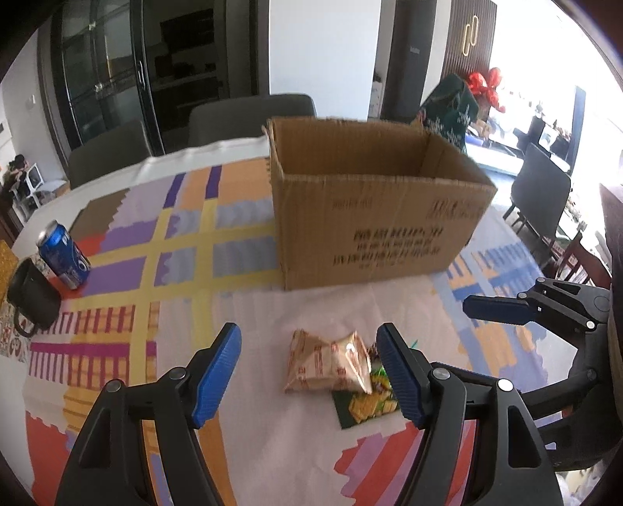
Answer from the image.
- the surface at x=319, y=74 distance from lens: 1010 millimeters
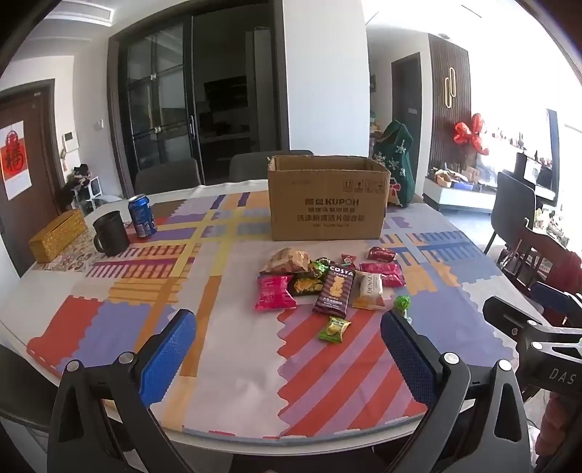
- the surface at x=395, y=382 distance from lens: 196 millimeters
